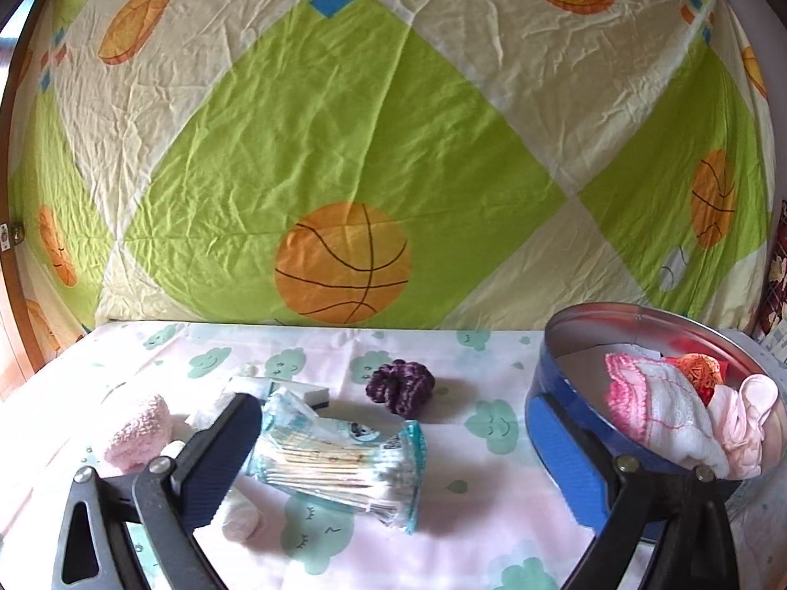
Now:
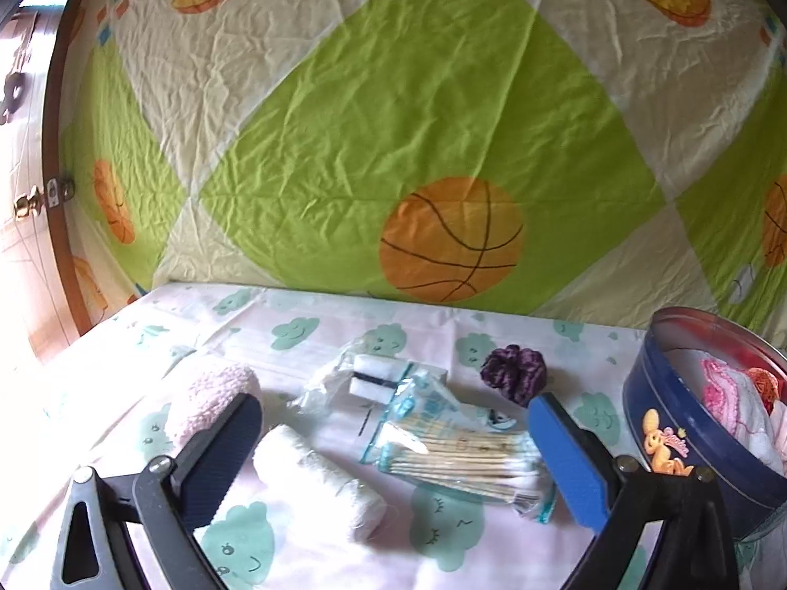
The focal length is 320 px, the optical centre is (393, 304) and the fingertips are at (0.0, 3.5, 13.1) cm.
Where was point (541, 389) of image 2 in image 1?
[427, 401]
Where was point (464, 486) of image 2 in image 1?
[323, 494]
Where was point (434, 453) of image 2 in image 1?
[291, 464]
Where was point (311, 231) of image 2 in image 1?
[216, 267]
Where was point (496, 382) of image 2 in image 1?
[378, 397]
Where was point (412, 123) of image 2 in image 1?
[290, 157]
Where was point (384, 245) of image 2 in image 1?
[279, 274]
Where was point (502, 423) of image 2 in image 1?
[365, 435]
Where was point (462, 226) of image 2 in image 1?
[346, 250]
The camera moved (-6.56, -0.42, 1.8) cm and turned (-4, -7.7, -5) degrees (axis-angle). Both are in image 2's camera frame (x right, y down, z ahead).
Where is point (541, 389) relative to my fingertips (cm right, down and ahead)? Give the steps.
In image 1: (427, 401)
Lens distortion: too large to triangulate
Depth by eye ≈ 23.0 cm
Right of the camera ≈ 11.9 cm
Down from the camera ≈ 6.8 cm
From the fingertips = (right, down, depth) - fingertips = (11.9, 6.8, 23.0) - (0.0, 3.5, 13.1) = (11.9, 3.3, 9.9) cm
Would closing now pinch that exact spot? no
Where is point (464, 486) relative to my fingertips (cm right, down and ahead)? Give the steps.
In image 1: (323, 494)
Lens distortion: too large to triangulate
Depth by eye ≈ 15.5 cm
Right of the camera ≈ 4.0 cm
Down from the camera ≈ 10.1 cm
From the fingertips = (right, down, depth) - fingertips = (4.0, 10.1, 15.5) - (0.0, 3.5, 13.1) = (4.0, 6.6, 2.4) cm
Would closing now pinch that exact spot? no
